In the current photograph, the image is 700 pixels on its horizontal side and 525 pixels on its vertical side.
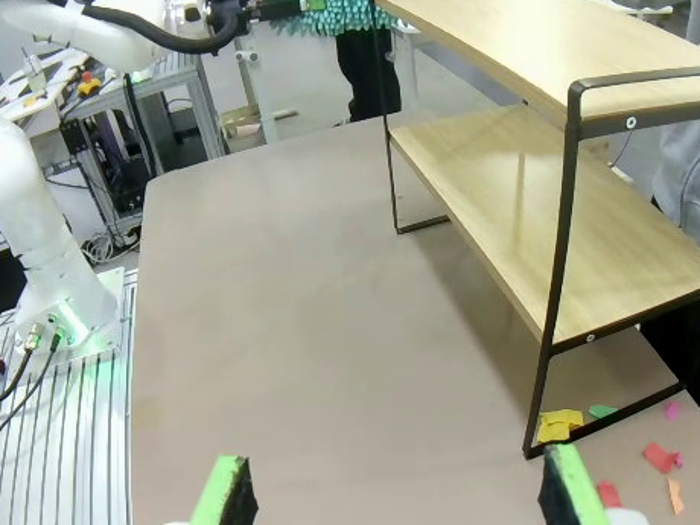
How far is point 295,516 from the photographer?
1.566 ft

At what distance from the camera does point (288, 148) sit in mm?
1055

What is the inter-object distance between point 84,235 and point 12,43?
4210 mm

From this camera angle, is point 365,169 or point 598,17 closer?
point 598,17

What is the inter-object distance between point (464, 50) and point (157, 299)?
557 mm

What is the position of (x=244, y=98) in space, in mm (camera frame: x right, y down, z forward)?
(-664, -1035, 3310)

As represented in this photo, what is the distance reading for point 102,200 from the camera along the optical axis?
2.335 metres

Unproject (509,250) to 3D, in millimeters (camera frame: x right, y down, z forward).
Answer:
(143, -12, 480)

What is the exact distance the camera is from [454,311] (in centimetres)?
65.5

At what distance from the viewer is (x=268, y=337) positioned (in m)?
0.668

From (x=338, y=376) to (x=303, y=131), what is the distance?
2690 mm

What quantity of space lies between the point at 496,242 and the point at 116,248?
2327 mm

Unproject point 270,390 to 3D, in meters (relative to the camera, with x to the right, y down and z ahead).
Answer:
(-0.091, 0.143, 0.603)

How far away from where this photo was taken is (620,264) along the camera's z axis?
44.5 centimetres

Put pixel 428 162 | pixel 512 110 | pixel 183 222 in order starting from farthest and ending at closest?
1. pixel 183 222
2. pixel 512 110
3. pixel 428 162

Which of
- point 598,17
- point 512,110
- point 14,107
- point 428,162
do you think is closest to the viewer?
point 598,17

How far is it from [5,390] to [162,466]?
47.9cm

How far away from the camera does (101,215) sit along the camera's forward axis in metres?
2.378

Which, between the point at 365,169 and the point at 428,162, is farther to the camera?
the point at 365,169

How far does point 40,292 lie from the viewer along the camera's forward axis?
852 mm

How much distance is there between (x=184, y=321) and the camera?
27.99 inches

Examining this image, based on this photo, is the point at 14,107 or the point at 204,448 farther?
the point at 14,107

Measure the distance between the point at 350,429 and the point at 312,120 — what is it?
2.878 metres
